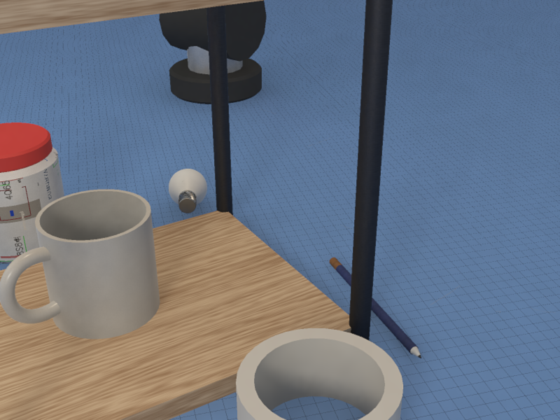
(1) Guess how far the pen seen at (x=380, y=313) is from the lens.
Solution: 54.1 centimeters
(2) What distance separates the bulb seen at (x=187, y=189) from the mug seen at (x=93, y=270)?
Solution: 22.0 centimeters
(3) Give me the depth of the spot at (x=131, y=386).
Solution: 45.7 centimeters
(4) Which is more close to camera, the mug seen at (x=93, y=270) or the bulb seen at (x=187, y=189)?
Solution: the mug
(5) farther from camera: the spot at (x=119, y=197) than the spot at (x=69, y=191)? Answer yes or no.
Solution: no
